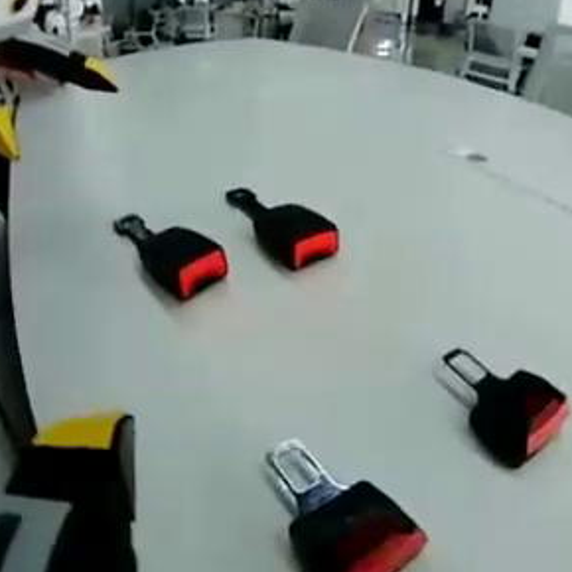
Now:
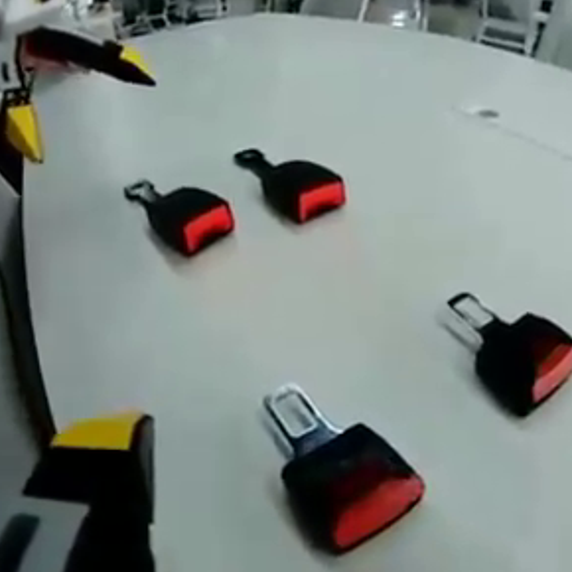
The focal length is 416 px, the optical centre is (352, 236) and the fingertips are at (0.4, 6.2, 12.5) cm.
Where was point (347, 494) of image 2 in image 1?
[354, 549]
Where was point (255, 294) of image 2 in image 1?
[251, 344]
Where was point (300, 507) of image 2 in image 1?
[307, 561]
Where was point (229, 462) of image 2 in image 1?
[235, 518]
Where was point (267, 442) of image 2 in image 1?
[271, 498]
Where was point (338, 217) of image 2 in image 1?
[331, 265]
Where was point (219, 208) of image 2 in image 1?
[214, 252]
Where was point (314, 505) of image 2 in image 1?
[321, 559]
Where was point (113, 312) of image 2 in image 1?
[105, 355]
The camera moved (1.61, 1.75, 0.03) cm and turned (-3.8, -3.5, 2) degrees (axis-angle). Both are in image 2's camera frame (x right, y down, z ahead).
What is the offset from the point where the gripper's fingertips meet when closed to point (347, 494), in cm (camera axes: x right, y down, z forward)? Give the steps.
In image 1: (354, 549)
Lens distortion: too large to triangulate
Depth by eye ≈ 14.4 cm
Right of the camera ≈ -0.2 cm
Down from the camera ≈ 10.3 cm
From the fingertips = (right, down, depth) − fingertips = (-0.2, 10.3, 14.4) − (0.4, 6.2, 12.5) = (-0.6, 4.1, 1.9) cm
Between the fingers? no
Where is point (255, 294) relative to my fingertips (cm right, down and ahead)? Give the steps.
In image 1: (251, 344)
Lens distortion: too large to triangulate
Depth by eye ≈ 27.2 cm
Right of the camera ≈ -6.5 cm
Down from the camera ≈ 3.9 cm
From the fingertips = (right, down, depth) − fingertips = (-6.5, 3.9, 27.2) − (0.4, 6.2, 12.5) = (-6.9, -2.3, 14.7) cm
Between the fingers? no
